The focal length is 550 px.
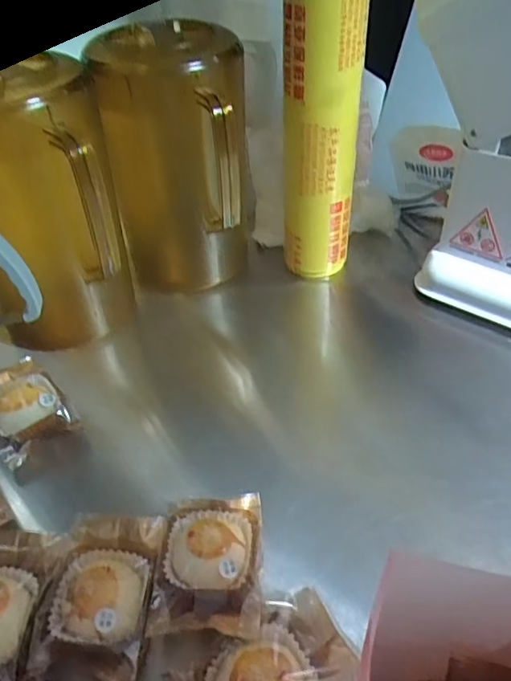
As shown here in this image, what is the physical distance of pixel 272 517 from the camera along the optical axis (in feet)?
3.031

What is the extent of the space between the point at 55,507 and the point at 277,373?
369 millimetres

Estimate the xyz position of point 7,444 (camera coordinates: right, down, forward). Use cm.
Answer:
(-23.8, 10.0, 52.4)

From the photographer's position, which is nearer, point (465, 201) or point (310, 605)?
point (310, 605)

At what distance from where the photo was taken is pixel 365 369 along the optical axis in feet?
2.798

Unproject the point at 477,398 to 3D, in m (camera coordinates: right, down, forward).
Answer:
(0.321, 0.084, 0.789)

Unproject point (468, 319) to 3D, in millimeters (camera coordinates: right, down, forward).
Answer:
(264, -26, 676)

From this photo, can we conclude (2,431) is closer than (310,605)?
No

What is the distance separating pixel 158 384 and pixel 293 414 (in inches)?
8.84

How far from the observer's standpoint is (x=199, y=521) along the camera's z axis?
43.8cm

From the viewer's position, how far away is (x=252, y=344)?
826mm

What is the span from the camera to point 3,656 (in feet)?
1.229

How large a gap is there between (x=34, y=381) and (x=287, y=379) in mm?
405

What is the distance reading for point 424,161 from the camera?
786mm

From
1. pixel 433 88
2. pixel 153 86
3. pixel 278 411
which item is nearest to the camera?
pixel 153 86

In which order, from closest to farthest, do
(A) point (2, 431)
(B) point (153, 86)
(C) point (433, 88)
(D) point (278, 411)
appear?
(A) point (2, 431)
(B) point (153, 86)
(C) point (433, 88)
(D) point (278, 411)

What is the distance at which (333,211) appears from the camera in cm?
69.9

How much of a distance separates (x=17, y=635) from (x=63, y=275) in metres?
0.447

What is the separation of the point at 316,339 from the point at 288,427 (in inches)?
6.45

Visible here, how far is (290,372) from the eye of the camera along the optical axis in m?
0.856

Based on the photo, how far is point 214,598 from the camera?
398 mm

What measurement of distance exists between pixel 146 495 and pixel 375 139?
66.7cm
